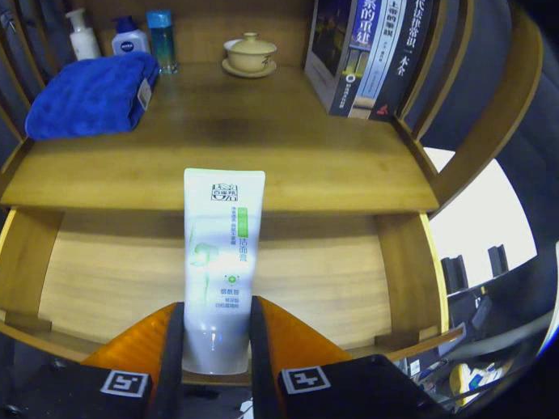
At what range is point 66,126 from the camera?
25.0cm

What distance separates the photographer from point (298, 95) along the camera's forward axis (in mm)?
395

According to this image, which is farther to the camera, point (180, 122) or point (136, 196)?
point (180, 122)

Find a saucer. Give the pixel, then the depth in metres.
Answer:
(260, 74), 0.395 metres

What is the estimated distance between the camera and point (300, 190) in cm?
28.5

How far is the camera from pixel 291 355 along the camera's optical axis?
3.47 inches

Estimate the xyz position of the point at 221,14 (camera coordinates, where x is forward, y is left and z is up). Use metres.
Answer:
(0.346, 0.076, 0.404)

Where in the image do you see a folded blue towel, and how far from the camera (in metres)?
(92, 97), 0.254 metres

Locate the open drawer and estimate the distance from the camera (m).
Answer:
[97,279], 0.304 m

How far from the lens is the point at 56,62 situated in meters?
0.261

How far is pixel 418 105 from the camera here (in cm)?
31.5

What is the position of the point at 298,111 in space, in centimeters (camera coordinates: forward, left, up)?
(36.9, -3.4, 16.5)

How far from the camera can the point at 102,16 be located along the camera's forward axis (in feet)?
0.909

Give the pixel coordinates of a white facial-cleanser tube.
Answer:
[222, 263]

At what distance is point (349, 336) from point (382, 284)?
0.104m

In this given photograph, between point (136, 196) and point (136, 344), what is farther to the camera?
point (136, 196)

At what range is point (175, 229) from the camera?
14.67 inches

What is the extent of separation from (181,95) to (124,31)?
0.604ft

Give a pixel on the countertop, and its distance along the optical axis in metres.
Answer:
(218, 158), 0.293 metres

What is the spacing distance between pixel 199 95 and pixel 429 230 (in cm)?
40.2

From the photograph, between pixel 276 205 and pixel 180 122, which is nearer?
pixel 276 205

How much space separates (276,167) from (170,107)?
197 millimetres
